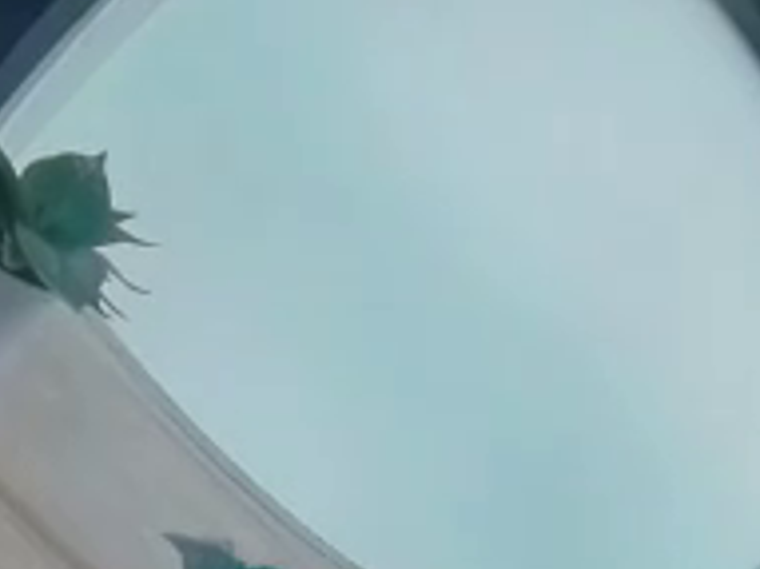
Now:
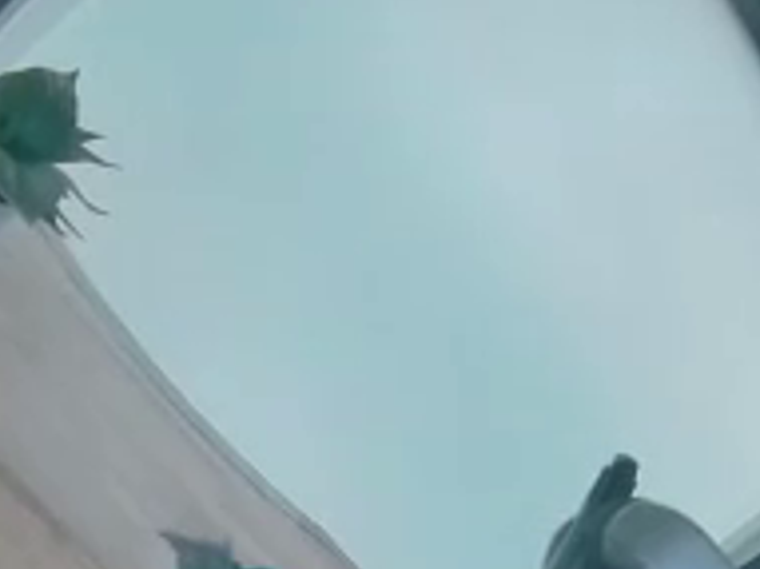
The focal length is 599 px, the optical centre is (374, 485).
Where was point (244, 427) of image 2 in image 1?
[286, 479]
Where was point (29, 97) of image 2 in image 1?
[61, 182]
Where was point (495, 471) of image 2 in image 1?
[538, 503]
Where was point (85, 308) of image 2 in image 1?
[127, 379]
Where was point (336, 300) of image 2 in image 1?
[367, 347]
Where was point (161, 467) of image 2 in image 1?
[214, 531]
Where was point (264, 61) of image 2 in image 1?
[277, 119]
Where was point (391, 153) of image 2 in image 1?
[409, 198]
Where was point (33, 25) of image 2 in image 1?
[49, 101]
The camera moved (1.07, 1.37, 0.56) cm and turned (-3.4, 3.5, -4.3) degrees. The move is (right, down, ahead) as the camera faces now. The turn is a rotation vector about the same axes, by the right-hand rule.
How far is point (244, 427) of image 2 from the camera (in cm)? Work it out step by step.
Match in image 1: (286, 479)
Lens distortion: small
Without the rotation = (286, 479) rotated by (3.4, -3.5, 4.3) degrees = (250, 435)
Parallax in y = 435 - 427 = 8 px, too small to triangulate
Depth by eye ~ 104.2 cm
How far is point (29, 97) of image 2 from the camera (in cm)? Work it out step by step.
Match in image 1: (61, 182)
Lens distortion: too large to triangulate
Depth by eye ~ 31.3 cm
